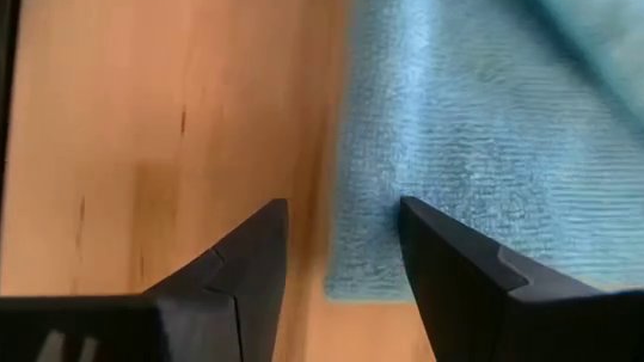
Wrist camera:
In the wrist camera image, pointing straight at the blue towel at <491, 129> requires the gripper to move up.
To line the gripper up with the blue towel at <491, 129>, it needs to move 47 millimeters to the right.
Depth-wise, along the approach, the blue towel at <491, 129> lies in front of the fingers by 23 millimeters.
